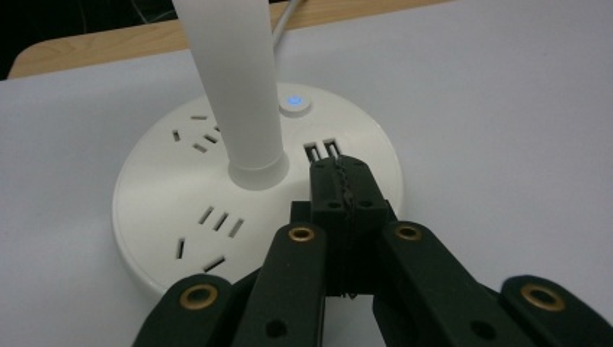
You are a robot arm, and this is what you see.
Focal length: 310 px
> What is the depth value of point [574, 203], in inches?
Roughly 5.9 in from the viewpoint.
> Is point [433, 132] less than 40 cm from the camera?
Yes.
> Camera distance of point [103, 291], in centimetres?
12.9 cm or so.
